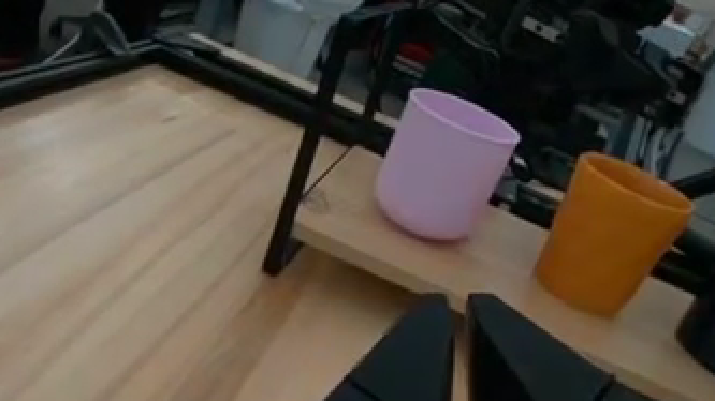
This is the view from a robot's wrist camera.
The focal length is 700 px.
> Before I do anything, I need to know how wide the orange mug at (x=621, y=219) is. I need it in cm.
7.8
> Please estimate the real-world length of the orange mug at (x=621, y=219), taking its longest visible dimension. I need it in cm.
11.9
